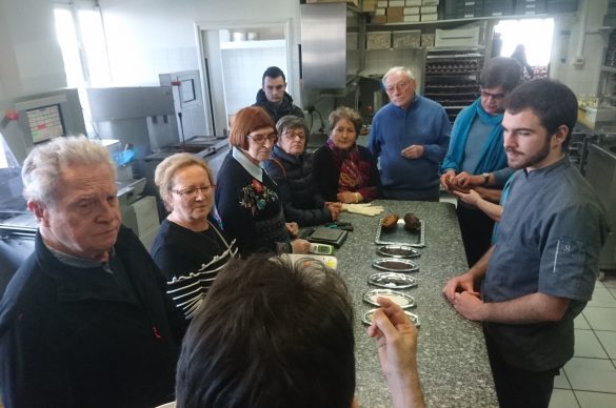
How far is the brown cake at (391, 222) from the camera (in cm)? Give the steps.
Endpoints: (381, 222), (398, 222)
True size ≈ 8.6 cm
Size in pixels = 398 - 381 = 17 px
Focal length ≈ 430 px
Depth = focal length × true size / size in pixels = 430 × 8.6 / 17 = 217.5 cm
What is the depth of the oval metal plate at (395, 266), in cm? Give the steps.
Endpoints: (372, 263), (418, 267)
True size ≈ 19.8 cm
Size in pixels = √((418 - 372)² + (267 - 263)²) = 46 px
Depth = focal length × true size / size in pixels = 430 × 19.8 / 46 = 185.1 cm
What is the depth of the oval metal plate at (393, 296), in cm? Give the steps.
Endpoints: (362, 296), (415, 301)
True size ≈ 19.5 cm
Size in pixels = √((415 - 362)² + (301 - 296)²) = 53 px
Depth = focal length × true size / size in pixels = 430 × 19.5 / 53 = 158.2 cm
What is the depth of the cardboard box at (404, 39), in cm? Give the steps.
Endpoints: (391, 39), (420, 38)
True size ≈ 34.1 cm
Size in pixels = √((420 - 391)² + (39 - 38)²) = 29 px
Depth = focal length × true size / size in pixels = 430 × 34.1 / 29 = 505.6 cm
